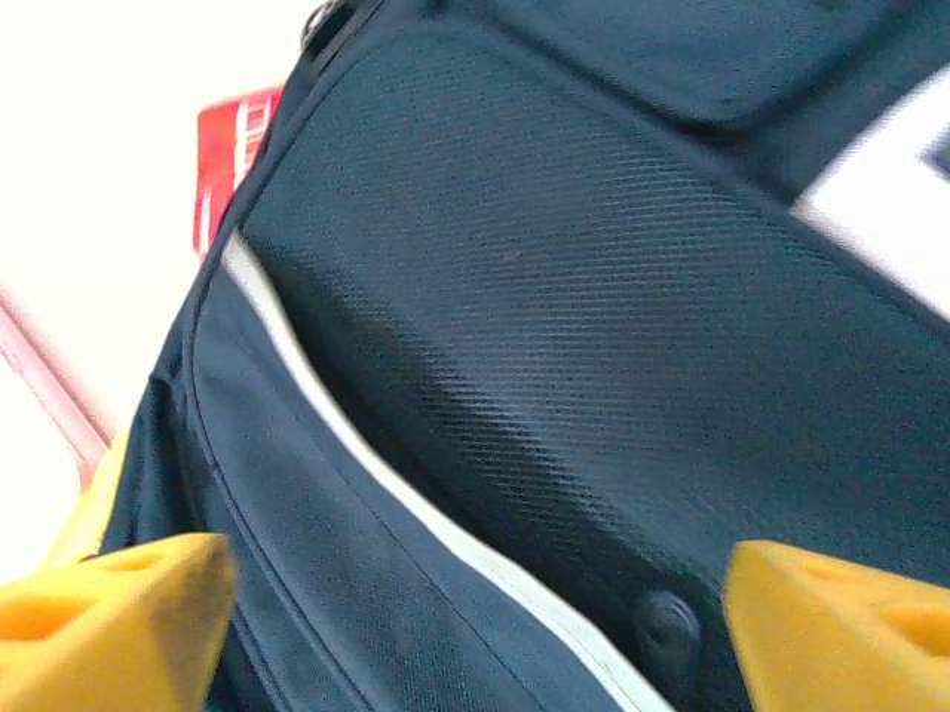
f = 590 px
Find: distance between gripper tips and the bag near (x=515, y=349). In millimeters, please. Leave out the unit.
64
